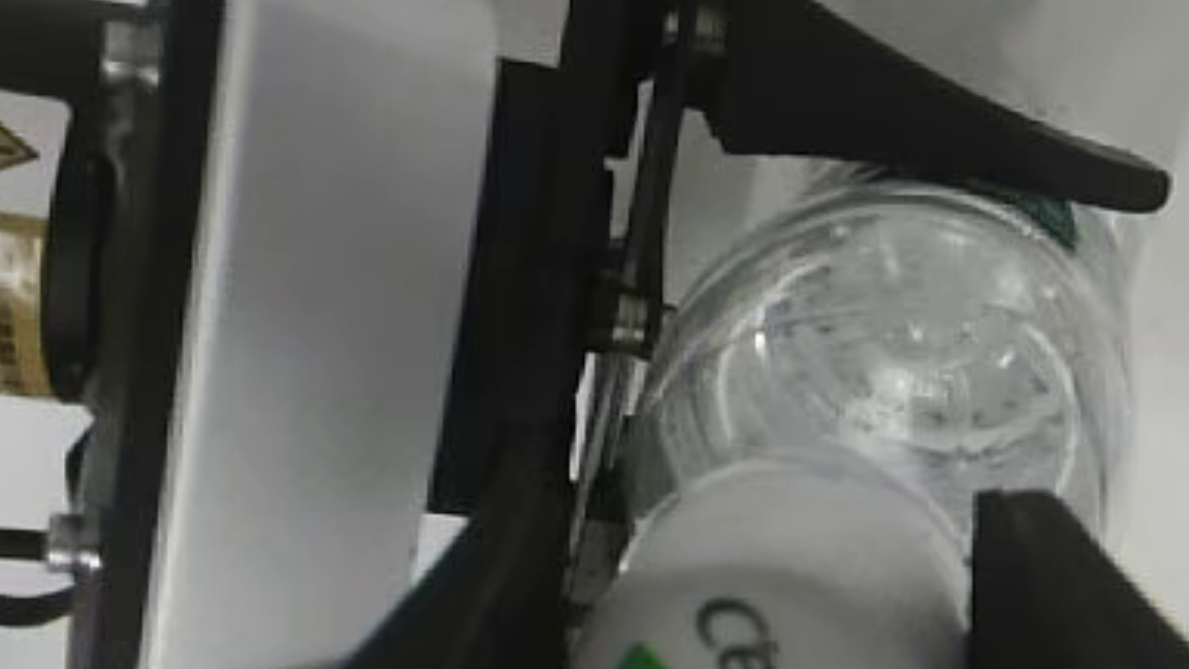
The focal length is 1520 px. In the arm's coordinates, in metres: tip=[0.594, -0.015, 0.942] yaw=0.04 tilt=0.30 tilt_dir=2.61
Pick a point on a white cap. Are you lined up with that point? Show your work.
White cap: at (769, 661)
Going straight down, the gripper lands at: (774, 603)
Error right in the image ≈ 0.002 m
Error up in the image ≈ 0.002 m
Image right, in the arm's axes = (cos(yaw), sin(yaw)) = (cos(0.04), sin(0.04)) = (0.999, 0.040)
Image up, in the arm's axes = (-sin(yaw), cos(yaw)) = (-0.040, 0.999)
Move = error right × image right + error up × image up = 0.002 × (0.999, 0.040) + 0.002 × (-0.040, 0.999) = (0.002, 0.002) m
Target = tip + move = (0.594, -0.015) + (0.002, 0.002) = (0.596, -0.013) m
Length of the move = √(0.002² + 0.002²) = 0.003 m
Lined up (within 0.02 m)? 0.003 < 0.02, so yes
